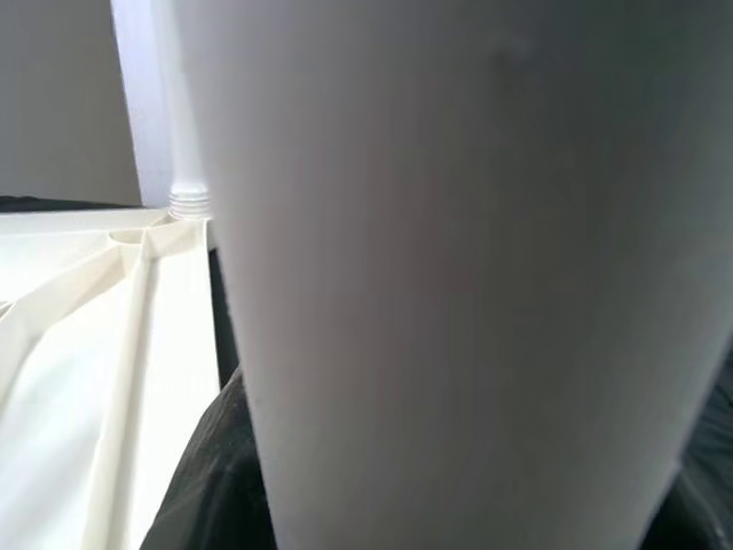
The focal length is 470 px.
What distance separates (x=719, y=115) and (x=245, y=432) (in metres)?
0.067

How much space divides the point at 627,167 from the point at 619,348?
21 mm

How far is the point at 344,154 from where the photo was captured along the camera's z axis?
0.166 feet

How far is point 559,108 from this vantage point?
0.149ft

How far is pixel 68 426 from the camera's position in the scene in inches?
8.29

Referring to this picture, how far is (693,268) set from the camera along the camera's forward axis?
0.169 feet

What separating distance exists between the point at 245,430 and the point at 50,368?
9.68 inches

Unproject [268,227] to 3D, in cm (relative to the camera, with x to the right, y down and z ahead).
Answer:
(-1.3, -0.5, 6.0)

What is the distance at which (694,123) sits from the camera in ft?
0.152

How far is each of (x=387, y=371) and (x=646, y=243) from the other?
3.2 cm

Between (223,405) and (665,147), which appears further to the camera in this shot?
(223,405)

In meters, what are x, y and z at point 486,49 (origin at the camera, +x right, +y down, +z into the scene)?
(0.012, -0.021, 0.044)

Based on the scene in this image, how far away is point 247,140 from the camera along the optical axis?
63 mm

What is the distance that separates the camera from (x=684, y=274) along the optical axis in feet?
0.169

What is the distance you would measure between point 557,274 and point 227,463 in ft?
0.154

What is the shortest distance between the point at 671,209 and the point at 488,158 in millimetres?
21

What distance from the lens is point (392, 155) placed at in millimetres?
49

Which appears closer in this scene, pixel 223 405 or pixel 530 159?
pixel 530 159

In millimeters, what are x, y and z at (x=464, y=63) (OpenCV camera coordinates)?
(10, -20, 45)

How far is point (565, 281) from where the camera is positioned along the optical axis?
50 mm
